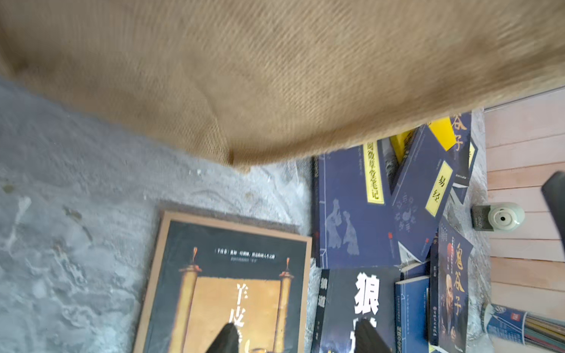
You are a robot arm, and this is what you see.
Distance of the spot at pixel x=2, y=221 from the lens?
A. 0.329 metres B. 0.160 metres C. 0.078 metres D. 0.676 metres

B

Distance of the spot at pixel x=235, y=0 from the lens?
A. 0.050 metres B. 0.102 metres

B

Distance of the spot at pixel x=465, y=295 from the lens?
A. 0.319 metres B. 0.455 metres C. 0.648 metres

B

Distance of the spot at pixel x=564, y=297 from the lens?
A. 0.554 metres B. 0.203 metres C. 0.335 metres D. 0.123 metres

A

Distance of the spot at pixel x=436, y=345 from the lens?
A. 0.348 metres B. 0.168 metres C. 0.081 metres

A

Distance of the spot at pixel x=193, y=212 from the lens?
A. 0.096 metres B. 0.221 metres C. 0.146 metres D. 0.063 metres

B

